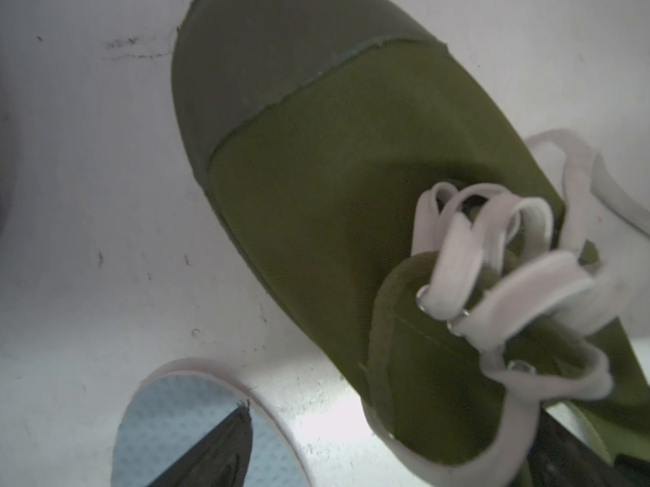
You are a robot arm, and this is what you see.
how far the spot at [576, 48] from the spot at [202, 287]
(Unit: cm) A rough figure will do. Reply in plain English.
From the spot at [576, 48] to the spot at [202, 287] it is 21 centimeters.
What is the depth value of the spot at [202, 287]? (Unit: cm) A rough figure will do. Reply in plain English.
The z-distance from the camera to the spot at [202, 287] is 13 centimeters.
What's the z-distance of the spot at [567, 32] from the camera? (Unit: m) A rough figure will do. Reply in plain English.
From the viewpoint of this photo, the spot at [567, 32] is 0.12 meters away.
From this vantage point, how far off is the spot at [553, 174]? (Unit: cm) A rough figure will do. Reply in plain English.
Measured from the camera, the spot at [553, 174] is 12 centimeters away.
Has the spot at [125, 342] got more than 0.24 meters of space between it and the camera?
no
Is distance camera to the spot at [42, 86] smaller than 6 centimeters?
no
